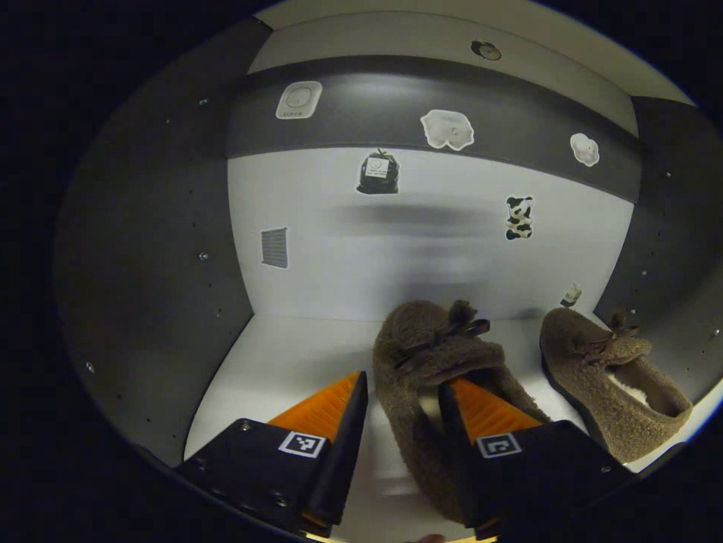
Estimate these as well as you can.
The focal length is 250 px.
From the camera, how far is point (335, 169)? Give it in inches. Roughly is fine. 7 in.
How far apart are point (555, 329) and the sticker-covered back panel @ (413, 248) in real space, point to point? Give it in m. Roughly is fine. 0.16 m.
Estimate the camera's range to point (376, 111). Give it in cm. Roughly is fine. 16 cm.
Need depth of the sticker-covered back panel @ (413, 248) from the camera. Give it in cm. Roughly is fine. 22 cm.
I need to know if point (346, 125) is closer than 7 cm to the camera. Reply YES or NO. NO.
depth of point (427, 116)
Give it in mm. 156 mm.
